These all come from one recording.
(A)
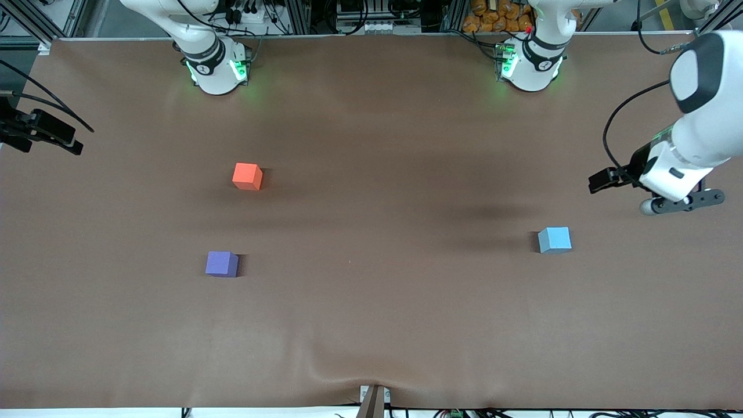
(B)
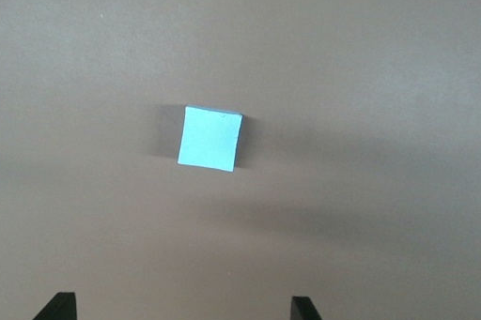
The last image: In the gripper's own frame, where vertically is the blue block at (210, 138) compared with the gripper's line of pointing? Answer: Up: 86 mm.
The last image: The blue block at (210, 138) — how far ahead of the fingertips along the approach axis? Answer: Approx. 218 mm.
